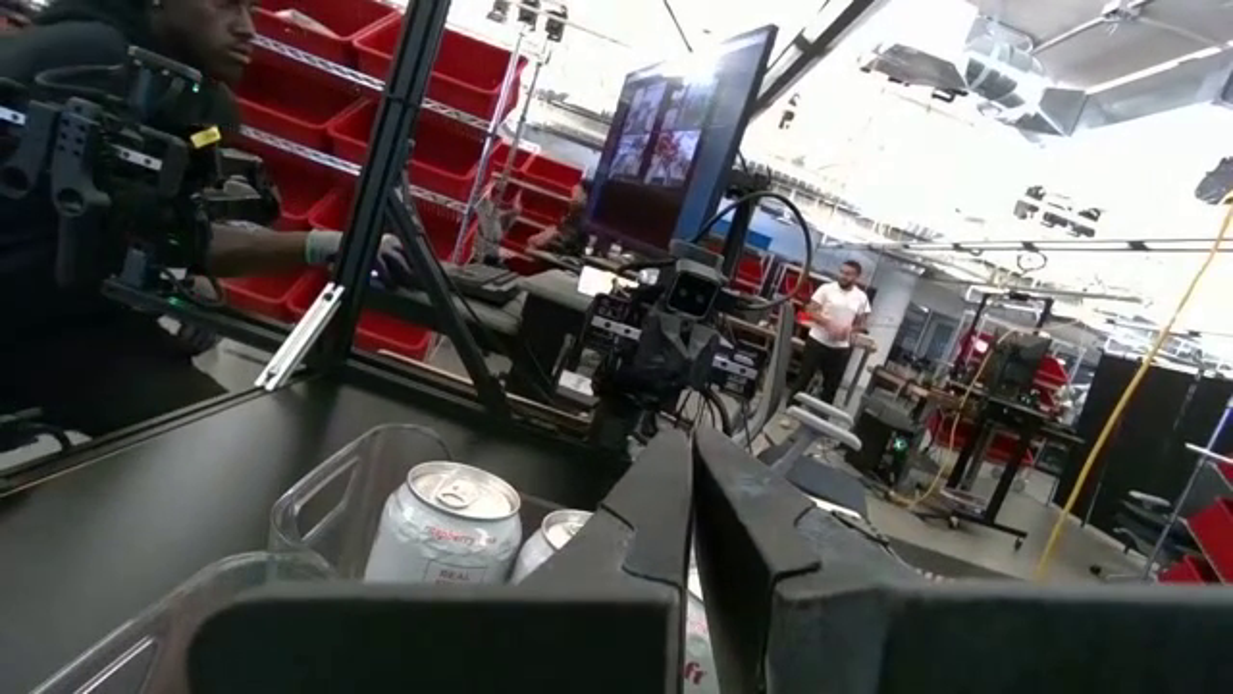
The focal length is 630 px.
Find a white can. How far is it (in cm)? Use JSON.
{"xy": [451, 527], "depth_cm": 27.7}
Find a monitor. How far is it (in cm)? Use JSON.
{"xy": [686, 97], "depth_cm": 128.8}
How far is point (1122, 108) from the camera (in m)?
4.144
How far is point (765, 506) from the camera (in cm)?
7.6
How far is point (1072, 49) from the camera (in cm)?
400.9
